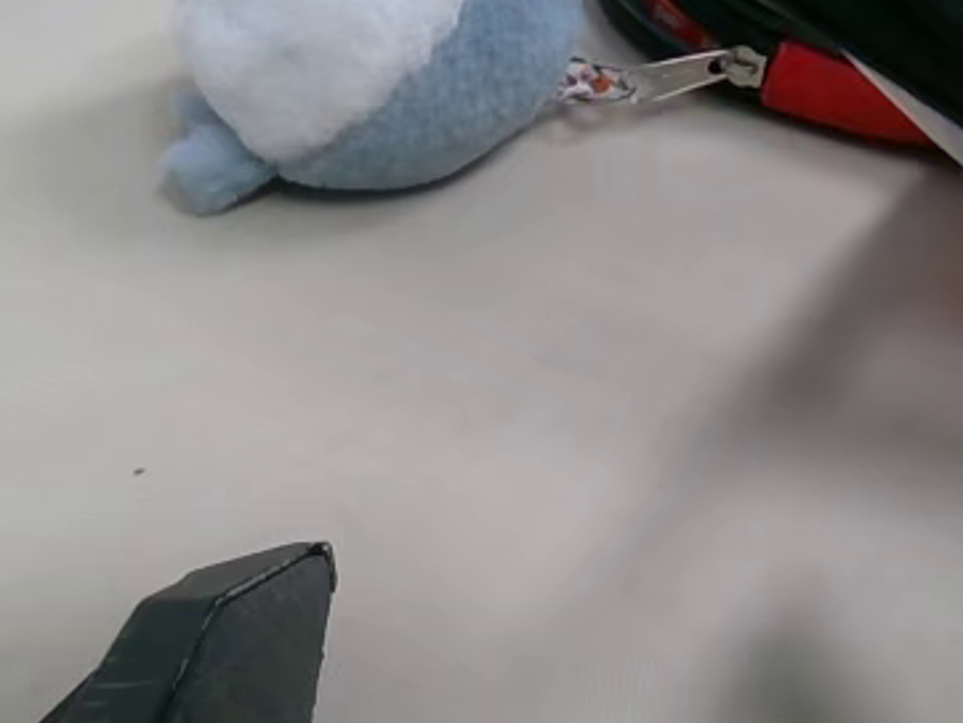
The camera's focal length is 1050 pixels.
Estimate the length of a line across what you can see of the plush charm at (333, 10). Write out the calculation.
Physical span ≈ 7.5 cm
Opposite edges: (176, 10), (581, 10)
Span in the image = 581 - 176 = 405 px
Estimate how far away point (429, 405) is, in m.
0.17
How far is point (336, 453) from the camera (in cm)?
15.7
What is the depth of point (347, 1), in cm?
17.5
